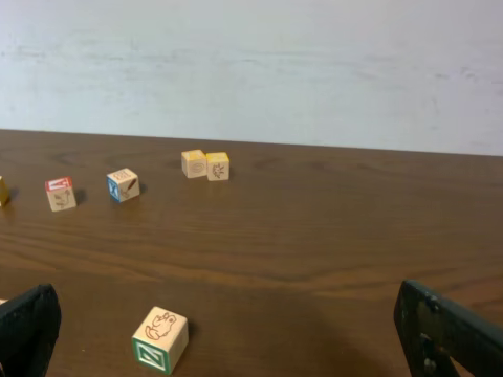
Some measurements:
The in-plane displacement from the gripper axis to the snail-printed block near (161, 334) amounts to 0.042 m left and 0.126 m down.
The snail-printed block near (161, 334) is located 0.169 m from the end effector's fingertips.
